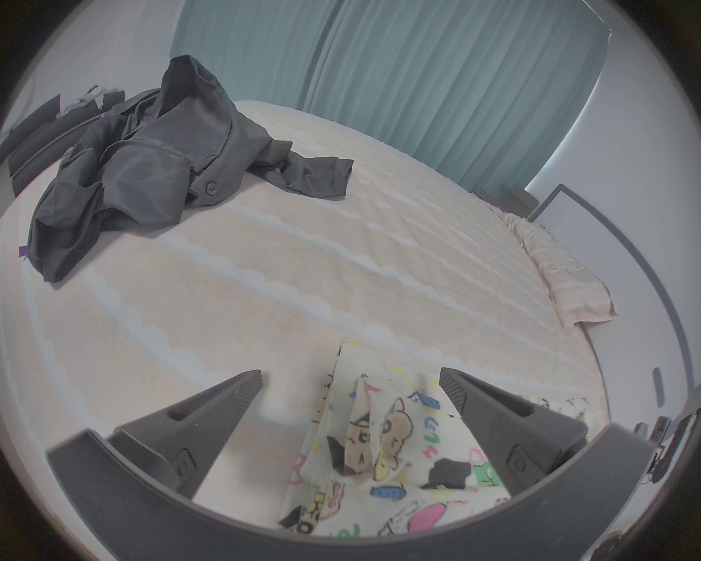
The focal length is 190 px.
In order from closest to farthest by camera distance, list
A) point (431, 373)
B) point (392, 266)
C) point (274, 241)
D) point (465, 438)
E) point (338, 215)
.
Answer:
point (465, 438) < point (431, 373) < point (274, 241) < point (392, 266) < point (338, 215)

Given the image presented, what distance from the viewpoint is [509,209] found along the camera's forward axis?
1.152m

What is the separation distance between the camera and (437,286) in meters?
0.221

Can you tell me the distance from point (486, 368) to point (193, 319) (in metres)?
0.276

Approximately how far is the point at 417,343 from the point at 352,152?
0.548m

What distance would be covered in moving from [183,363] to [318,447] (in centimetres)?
9.5

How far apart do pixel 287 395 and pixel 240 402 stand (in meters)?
0.037

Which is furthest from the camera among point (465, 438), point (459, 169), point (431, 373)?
point (459, 169)

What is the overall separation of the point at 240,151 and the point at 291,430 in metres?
0.272

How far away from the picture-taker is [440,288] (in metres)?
0.222

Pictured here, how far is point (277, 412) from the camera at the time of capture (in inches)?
3.67

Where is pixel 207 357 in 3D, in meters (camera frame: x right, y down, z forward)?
(-0.089, 0.047, 0.096)

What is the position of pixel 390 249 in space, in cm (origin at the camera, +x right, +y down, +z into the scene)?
(5.1, -3.9, 23.1)

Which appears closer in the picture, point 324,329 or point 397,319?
point 324,329

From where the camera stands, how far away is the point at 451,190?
700mm

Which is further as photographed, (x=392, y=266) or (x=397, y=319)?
(x=392, y=266)

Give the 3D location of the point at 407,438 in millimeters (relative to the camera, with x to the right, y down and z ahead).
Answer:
(34, 93, 89)

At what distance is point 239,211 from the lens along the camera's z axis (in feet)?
0.605

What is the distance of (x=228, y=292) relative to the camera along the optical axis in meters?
0.127

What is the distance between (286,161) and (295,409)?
1.023ft

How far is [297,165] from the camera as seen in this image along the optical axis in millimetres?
257

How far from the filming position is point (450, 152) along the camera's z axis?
107.0 centimetres

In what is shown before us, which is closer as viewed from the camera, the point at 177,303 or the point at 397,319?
the point at 177,303
